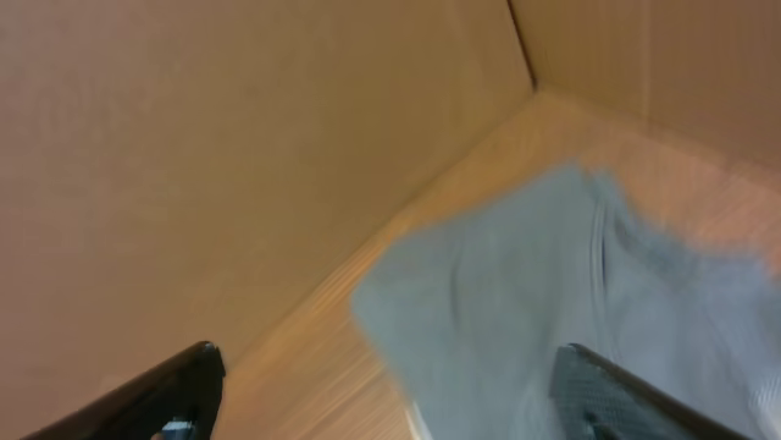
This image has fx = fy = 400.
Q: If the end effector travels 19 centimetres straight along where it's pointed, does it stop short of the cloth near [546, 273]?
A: Yes.
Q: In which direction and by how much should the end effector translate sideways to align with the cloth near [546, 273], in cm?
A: 16.5 centimetres to the right.
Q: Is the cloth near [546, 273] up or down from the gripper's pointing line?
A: Down.
